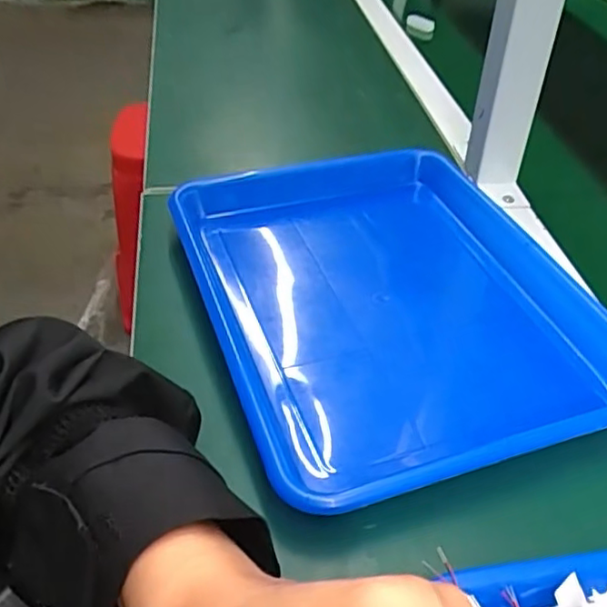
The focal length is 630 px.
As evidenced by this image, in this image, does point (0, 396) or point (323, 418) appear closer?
point (0, 396)

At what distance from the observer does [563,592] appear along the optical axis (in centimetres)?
25.2

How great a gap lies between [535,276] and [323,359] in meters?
0.165

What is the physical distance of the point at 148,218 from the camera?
56.0 cm

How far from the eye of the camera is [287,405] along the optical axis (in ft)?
1.255

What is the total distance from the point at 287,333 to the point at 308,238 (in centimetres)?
10.9

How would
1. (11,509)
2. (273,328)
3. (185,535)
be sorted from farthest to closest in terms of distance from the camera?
1. (273,328)
2. (11,509)
3. (185,535)

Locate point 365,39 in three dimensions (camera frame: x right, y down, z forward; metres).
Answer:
(0.091, -0.372, 0.947)

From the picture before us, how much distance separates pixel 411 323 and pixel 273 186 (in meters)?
0.181

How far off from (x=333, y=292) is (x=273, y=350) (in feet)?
0.242

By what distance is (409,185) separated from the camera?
581mm

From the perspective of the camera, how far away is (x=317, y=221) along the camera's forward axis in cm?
54.3

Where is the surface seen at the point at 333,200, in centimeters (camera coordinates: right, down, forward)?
(2.7, -8.8, 56.2)

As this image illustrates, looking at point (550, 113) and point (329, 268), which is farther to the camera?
point (550, 113)

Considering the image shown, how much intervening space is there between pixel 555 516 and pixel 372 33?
2.479 ft

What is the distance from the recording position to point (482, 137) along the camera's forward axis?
0.586 m

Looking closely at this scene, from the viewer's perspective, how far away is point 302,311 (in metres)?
0.452

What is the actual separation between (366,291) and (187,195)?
0.564 feet

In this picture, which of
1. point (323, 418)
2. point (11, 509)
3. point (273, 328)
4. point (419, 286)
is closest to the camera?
point (11, 509)

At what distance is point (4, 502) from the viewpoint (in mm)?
259

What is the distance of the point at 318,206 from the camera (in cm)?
55.8

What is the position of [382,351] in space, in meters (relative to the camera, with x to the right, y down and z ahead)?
(0.053, 0.032, 0.420)

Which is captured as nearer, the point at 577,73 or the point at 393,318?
the point at 393,318
